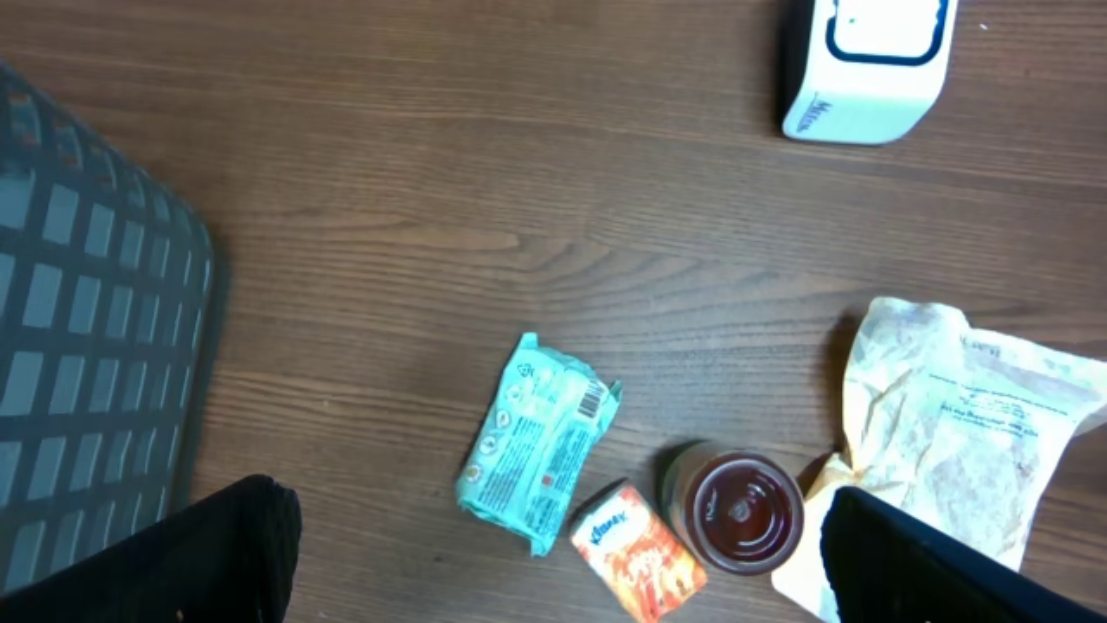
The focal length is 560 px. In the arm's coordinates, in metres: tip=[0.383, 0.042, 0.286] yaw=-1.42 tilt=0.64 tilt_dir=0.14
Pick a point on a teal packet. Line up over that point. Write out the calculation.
Teal packet: at (537, 442)
Spot straight below the gripper: (550, 442)
Gap right in the image ≈ -0.008 m
Gap up in the image ≈ 0.000 m
Image right, in the arm's axes = (cos(yaw), sin(yaw)) = (cos(-1.42), sin(-1.42)) = (0.150, -0.989)
Image up, in the arm's axes = (-sin(yaw), cos(yaw)) = (0.989, 0.150)
Move = gap right * image right + gap up * image up = -0.008 * (0.150, -0.989) + 0.000 * (0.989, 0.150) = (-0.001, 0.008) m
Goal = tip + move = (0.383, 0.042) + (-0.001, 0.008) = (0.382, 0.050) m
Distance to move = sqrt((-0.001)^2 + 0.008^2) = 0.008 m
Lined up before moving (within 0.02 m)? 0.008 < 0.02, so yes
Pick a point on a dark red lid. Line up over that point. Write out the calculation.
Dark red lid: at (741, 506)
Spot straight below the gripper: (550, 442)
Gap right in the image ≈ 0.102 m
Gap up in the image ≈ -0.030 m
Image right, in the arm's axes = (cos(yaw), sin(yaw)) = (cos(-1.42), sin(-1.42)) = (0.150, -0.989)
Image up, in the arm's axes = (-sin(yaw), cos(yaw)) = (0.989, 0.150)
Move = gap right * image right + gap up * image up = 0.102 * (0.150, -0.989) + (-0.030) * (0.989, 0.150) = (-0.014, -0.105) m
Goal = tip + move = (0.383, 0.042) + (-0.014, -0.105) = (0.369, -0.063) m
Distance to move = sqrt((-0.014)^2 + (-0.105)^2) = 0.106 m
Lined up before moving (within 0.02 m)? 0.106 >= 0.02, so no
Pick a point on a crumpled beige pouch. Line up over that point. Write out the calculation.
Crumpled beige pouch: at (969, 442)
Spot straight below the gripper: (550, 442)
Gap right in the image ≈ 0.248 m
Gap up in the image ≈ 0.004 m
Image right, in the arm's axes = (cos(yaw), sin(yaw)) = (cos(-1.42), sin(-1.42)) = (0.150, -0.989)
Image up, in the arm's axes = (-sin(yaw), cos(yaw)) = (0.989, 0.150)
Move = gap right * image right + gap up * image up = 0.248 * (0.150, -0.989) + 0.004 * (0.989, 0.150) = (0.041, -0.245) m
Goal = tip + move = (0.383, 0.042) + (0.041, -0.245) = (0.424, -0.203) m
Distance to move = sqrt(0.041^2 + (-0.245)^2) = 0.248 m
Lined up before moving (within 0.02 m)? 0.248 >= 0.02, so no
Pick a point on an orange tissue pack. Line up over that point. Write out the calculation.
Orange tissue pack: at (637, 551)
Spot straight below the gripper: (550, 442)
Gap right in the image ≈ 0.055 m
Gap up in the image ≈ -0.065 m
Image right, in the arm's axes = (cos(yaw), sin(yaw)) = (cos(-1.42), sin(-1.42)) = (0.150, -0.989)
Image up, in the arm's axes = (-sin(yaw), cos(yaw)) = (0.989, 0.150)
Move = gap right * image right + gap up * image up = 0.055 * (0.150, -0.989) + (-0.065) * (0.989, 0.150) = (-0.056, -0.064) m
Goal = tip + move = (0.383, 0.042) + (-0.056, -0.064) = (0.327, -0.022) m
Distance to move = sqrt((-0.056)^2 + (-0.064)^2) = 0.085 m
Lined up before moving (within 0.02 m)? 0.085 >= 0.02, so no
